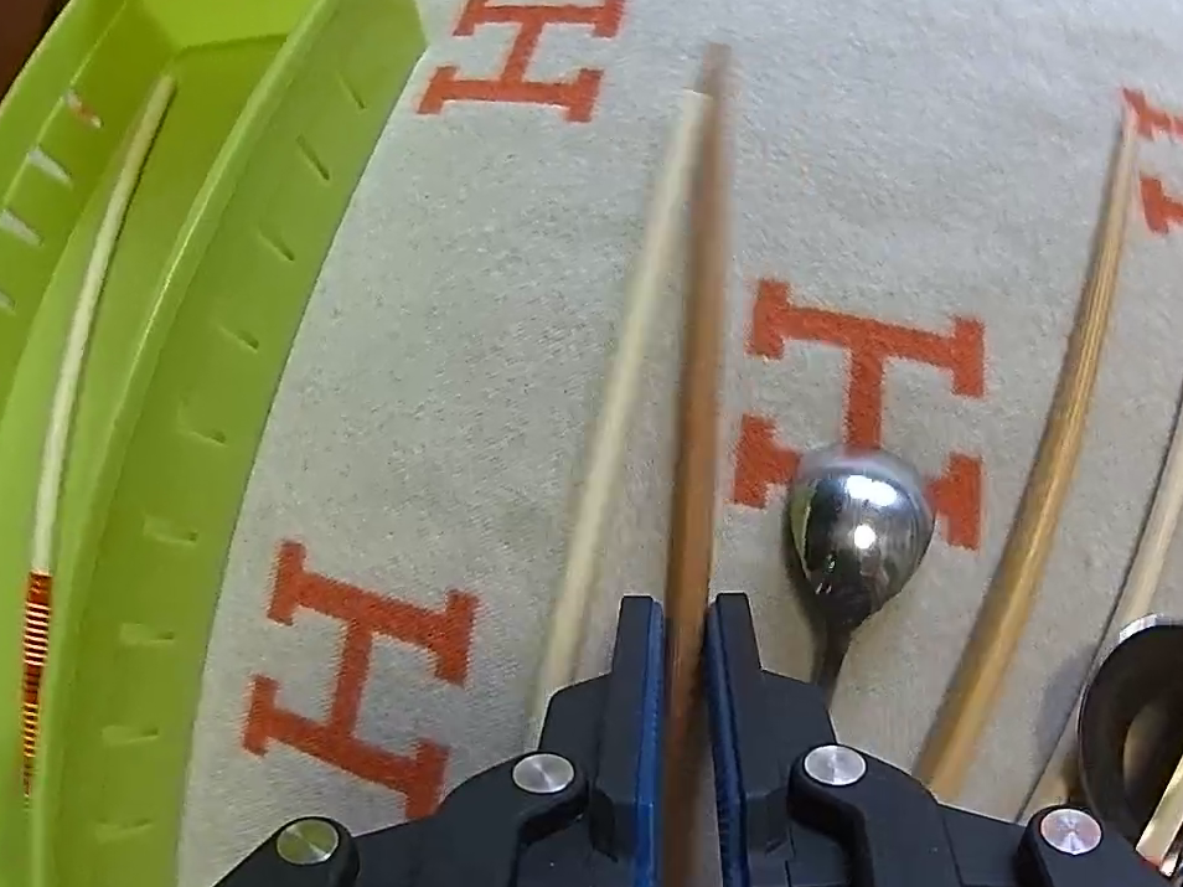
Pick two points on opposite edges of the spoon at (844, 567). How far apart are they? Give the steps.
Physical span: about 2.1 cm
Edge pixels: (800, 576), (924, 553)
Apparent span = sqrt((924 - 800)^2 + (576 - 553)^2) = 126 px
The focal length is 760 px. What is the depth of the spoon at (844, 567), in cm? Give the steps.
Depth = focal length * physical span / apparent span = 760 * 2.1 / 126 = 12.7 cm
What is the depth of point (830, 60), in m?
0.153
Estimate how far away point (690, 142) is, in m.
0.150
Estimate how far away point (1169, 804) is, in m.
0.101
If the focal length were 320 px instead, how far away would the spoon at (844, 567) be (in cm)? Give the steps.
Depth = focal length * physical span / apparent span = 320 * 2.1 / 126 = 5.3 cm
